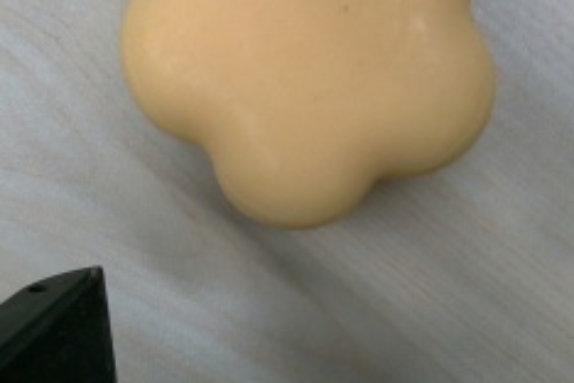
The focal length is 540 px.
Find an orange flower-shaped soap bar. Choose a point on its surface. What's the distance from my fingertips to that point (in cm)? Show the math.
Where the fingertips would meet: pixel (365, 283), depth ≈ 11.2 cm
Orange flower-shaped soap bar: pixel (307, 62), depth ≈ 8.5 cm
Ahead = object depth − fingertip depth = 8.5 − 11.2 = -2.7 cm
Right of the fingertips ≈ -1.1 cm
Down from the fingertips ≈ -3.7 cm
Total distance = √(ahead² + right² + down²) = √((-2.7)² + (-1.1)² + (-3.7)²) = 4.7 cm
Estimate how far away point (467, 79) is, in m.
0.09
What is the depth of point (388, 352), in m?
0.13
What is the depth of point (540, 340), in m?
0.13
